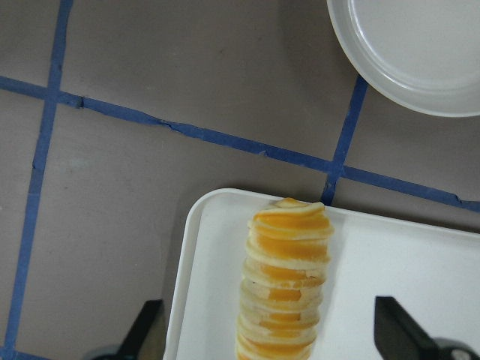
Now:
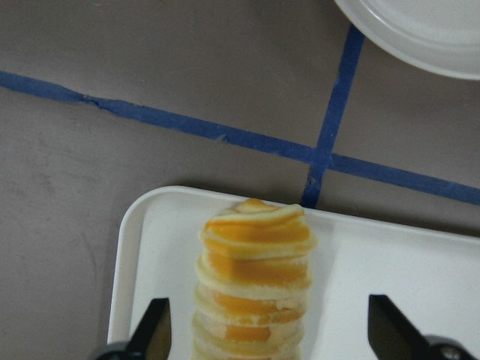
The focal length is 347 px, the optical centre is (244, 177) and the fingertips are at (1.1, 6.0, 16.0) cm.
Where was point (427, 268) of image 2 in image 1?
[413, 251]
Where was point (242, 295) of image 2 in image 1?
[283, 265]
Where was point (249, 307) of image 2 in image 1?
[287, 274]
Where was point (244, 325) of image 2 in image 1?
[283, 287]
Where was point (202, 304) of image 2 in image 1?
[251, 274]
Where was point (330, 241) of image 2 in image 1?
[342, 229]
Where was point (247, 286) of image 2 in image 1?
[287, 259]
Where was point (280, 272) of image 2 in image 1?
[309, 250]
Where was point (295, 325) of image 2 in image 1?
[318, 290]
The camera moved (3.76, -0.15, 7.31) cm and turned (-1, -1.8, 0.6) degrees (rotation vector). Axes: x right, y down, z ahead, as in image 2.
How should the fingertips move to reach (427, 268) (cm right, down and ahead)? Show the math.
Match in image 1: (413, 251)
Lens distortion: small
With the camera's turn undone = (413, 251) rotated by (1, 1.8, -0.6) degrees = (427, 244)
Parallax in y = 244 − 268 = -24 px
Pixels from centre = 244 − 177 = 67 px
Depth = (focal length × move down − pixels from centre × move ahead) ÷ parallax = (347 × (-0.15) − 67 × 7.31) ÷ (-24) = (-52.05 − 489.77) ÷ (-24) = -541.82 ÷ (-24) = 22.6 cm
Right of the camera = (x − centre x) × depth ÷ focal length = (427 − 244) × 22.6 ÷ 347 = 11.9 cm
Down from the camera = (y − centre y) × depth ÷ focal length = (268 − 177) × 22.6 ÷ 347 = 5.9 cm
From the fingertips = (right, down, depth) − fingertips = (11.9, 5.9, 22.6) − (1.1, 6.0, 16.0) = (10.8, -0.1, 6.6) cm
Between the fingers? no
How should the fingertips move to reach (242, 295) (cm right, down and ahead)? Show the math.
Match in image 1: (283, 265)
Lens distortion: small
With the camera's turn undone = (283, 265) rotated by (1, 1.8, -0.6) degrees = (295, 258)
Parallax in x = 295 − 242 = 53 px
Pixels from centre = 295 − 244 = 51 px
Depth = (focal length × move right − pixels from centre × move ahead) ÷ parallax = (347 × 3.76 − 51 × 7.31) ÷ 53 = (1304.72 − 372.81) ÷ 53 = 931.91 ÷ 53 = 17.6 cm
Right of the camera = (x − centre x) × depth ÷ focal length = (242 − 244) × 17.6 ÷ 347 = -0.1 cm
Down from the camera = (y − centre y) × depth ÷ focal length = (295 − 177) × 17.6 ÷ 347 = 6.0 cm
From the fingertips = (right, down, depth) − fingertips = (-0.1, 6.0, 17.6) − (1.1, 6.0, 16.0) = (-1.2, 0.0, 1.6) cm
Between the fingers? no
